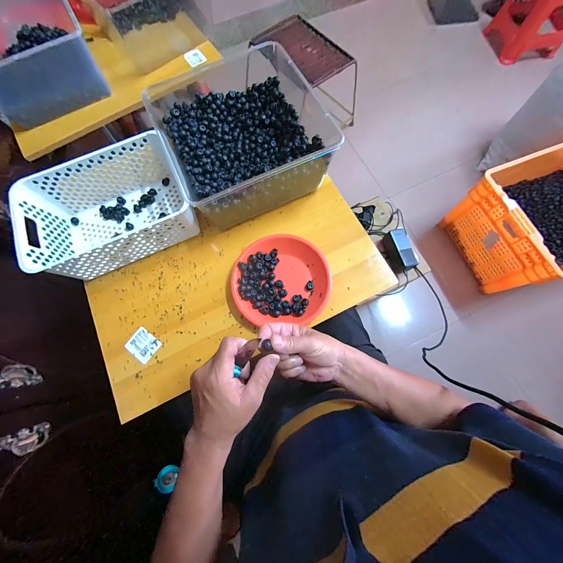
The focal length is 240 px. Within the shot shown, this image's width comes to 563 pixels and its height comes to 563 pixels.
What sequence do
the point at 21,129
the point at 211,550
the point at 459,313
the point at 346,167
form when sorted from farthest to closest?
the point at 346,167
the point at 459,313
the point at 21,129
the point at 211,550

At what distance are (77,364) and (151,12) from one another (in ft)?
3.48

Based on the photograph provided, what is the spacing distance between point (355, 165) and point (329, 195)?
2.333 feet

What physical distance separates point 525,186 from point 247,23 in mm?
1728

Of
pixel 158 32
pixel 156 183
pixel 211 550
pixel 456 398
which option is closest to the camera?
pixel 211 550

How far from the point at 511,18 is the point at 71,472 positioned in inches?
96.37

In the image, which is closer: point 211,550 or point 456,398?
point 211,550

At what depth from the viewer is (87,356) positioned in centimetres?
56.1

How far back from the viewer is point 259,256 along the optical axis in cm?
50.2

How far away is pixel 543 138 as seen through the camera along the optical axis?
94.3cm

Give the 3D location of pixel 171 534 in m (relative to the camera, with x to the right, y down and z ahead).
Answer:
(-0.127, 0.292, 0.278)

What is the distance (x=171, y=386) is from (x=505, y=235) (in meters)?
1.07

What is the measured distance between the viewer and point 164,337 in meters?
0.48

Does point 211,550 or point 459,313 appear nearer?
point 211,550

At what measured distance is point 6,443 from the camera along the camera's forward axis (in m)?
0.39

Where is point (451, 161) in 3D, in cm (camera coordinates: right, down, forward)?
(86.8, -61.5, 123.2)

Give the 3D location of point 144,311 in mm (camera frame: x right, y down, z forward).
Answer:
(-284, 63, 498)

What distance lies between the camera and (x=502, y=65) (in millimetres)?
1369

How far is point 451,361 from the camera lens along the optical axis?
981 mm

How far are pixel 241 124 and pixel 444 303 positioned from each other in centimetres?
96.2

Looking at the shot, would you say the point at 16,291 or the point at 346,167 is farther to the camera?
the point at 346,167

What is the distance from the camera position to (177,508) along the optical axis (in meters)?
0.28

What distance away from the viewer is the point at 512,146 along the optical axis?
1.00 meters
